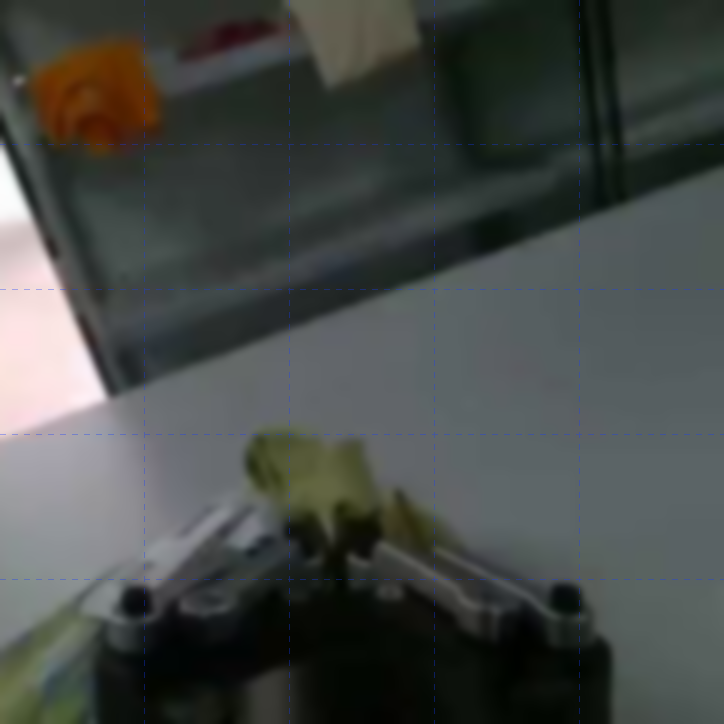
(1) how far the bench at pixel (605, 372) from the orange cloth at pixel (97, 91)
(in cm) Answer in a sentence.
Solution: The direct distance between the bench at pixel (605, 372) and the orange cloth at pixel (97, 91) works out to 88.8 centimetres.
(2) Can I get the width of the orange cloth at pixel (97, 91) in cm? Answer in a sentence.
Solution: The real width of the orange cloth at pixel (97, 91) is roughly 18.9 centimetres.
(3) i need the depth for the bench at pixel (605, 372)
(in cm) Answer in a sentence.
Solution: Seen from the camera, the bench at pixel (605, 372) lies at a depth of 38.3 centimetres.
